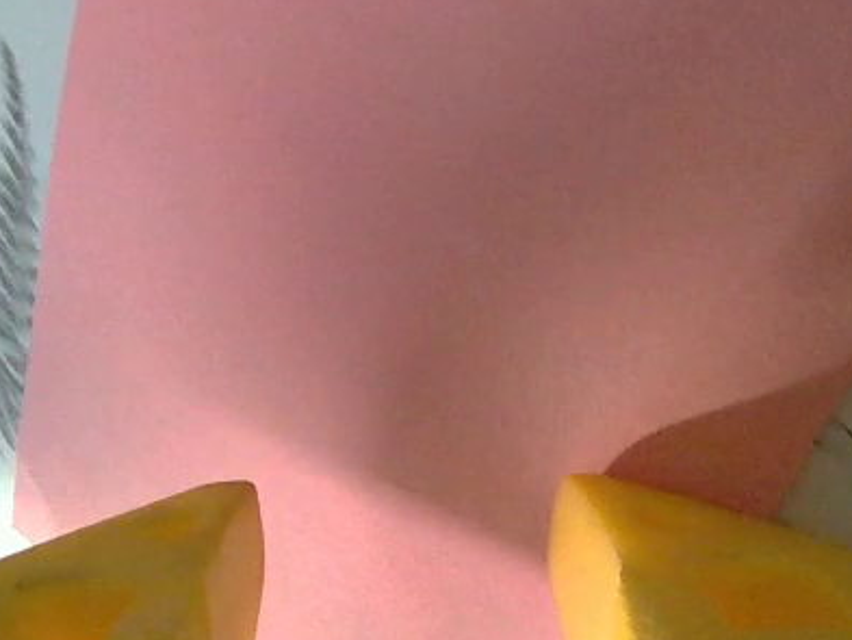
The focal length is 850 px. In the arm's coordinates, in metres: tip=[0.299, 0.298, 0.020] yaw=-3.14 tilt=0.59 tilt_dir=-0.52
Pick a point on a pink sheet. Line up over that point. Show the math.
Pink sheet: pixel (553, 40)
Going straight down, the gripper lands at: (448, 486)
Gap right in the image ≈ 0.012 m
Gap up in the image ≈ 0.051 m
Image right, in the arm's axes = (cos(yaw), sin(yaw)) = (cos(-3.14), sin(-3.14)) = (-1.000, -0.002)
Image up, in the arm's axes = (-sin(yaw), cos(yaw)) = (0.002, -1.000)
Move = gap right × image right + gap up × image up = 0.012 × (-1.000, -0.002) + 0.051 × (0.002, -1.000) = (-0.012, -0.051) m
Target = tip + move = (0.299, 0.298) + (-0.012, -0.051) = (0.287, 0.247) m
Distance to move = √((-0.012)² + (-0.051)²) = 0.052 m
Lined up before moving (within 0.02 m)? 0.052 ≥ 0.02, so no
